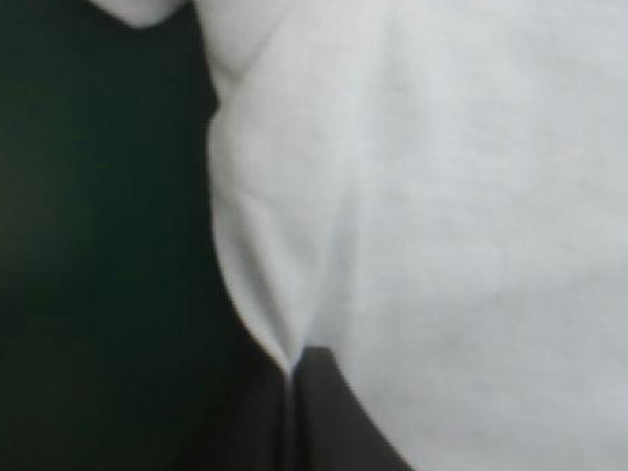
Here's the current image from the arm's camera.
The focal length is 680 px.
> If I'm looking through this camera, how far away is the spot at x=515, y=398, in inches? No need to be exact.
5 inches
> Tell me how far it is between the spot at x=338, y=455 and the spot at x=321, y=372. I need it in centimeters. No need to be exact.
2 centimeters
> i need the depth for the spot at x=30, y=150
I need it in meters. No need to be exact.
0.11 meters
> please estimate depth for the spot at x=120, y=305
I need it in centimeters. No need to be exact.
12 centimeters
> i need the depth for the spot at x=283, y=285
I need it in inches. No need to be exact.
5 inches
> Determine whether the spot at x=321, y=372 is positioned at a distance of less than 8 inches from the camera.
Yes
